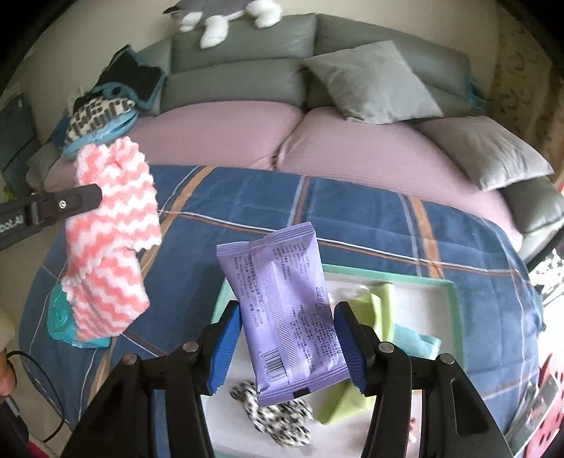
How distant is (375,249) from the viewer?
0.961ft

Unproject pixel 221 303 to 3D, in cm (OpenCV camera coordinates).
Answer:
(-6.9, 5.9, 22.3)

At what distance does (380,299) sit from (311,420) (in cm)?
15.0

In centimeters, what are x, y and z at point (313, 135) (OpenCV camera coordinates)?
(7.6, -30.3, 52.1)

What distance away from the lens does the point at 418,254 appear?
0.942 feet

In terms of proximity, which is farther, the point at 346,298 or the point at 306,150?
the point at 306,150

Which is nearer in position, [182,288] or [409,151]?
[182,288]

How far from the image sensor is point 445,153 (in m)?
0.485

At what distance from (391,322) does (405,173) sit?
0.370 m

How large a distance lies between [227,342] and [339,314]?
5.7cm

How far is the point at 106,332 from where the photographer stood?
0.124 meters

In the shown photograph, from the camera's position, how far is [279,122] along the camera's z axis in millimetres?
632

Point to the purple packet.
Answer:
(286, 310)

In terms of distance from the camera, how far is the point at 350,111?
57.4cm

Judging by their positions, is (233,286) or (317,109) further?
(317,109)

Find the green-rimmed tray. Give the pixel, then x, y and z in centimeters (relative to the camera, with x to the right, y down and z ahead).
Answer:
(455, 292), at (22.2, 5.8, 21.5)

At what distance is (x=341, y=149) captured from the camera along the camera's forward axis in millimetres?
470

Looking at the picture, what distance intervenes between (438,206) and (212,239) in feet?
1.408

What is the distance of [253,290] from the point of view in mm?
116
